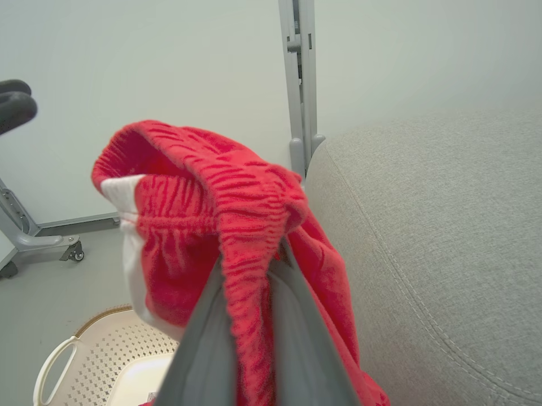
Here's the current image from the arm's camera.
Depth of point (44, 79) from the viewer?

Close to 0.667 m.

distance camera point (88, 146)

Estimated at 0.779 m.

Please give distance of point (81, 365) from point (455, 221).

approx 0.595 m

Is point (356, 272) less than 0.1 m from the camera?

No.

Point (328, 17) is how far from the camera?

Around 0.669 m.

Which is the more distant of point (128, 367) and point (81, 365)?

That's point (128, 367).

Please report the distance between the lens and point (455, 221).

It's roughly 0.288 m from the lens.

